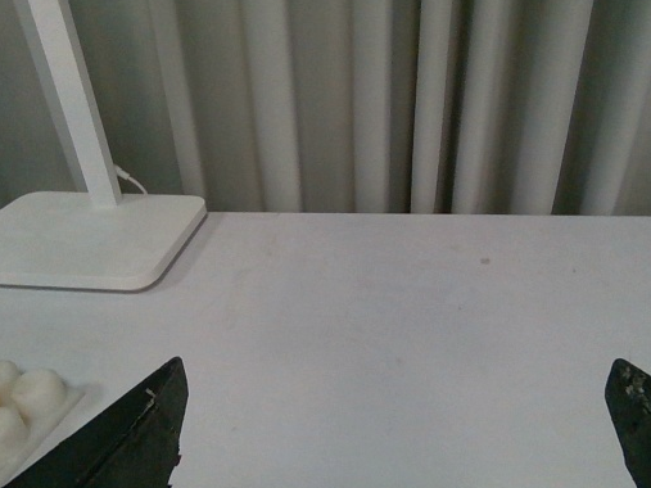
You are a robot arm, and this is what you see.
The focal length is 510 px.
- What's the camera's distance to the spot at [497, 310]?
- Approximately 38.4cm
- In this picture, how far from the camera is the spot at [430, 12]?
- Approximately 45.6cm
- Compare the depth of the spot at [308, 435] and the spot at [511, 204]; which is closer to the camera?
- The spot at [308, 435]
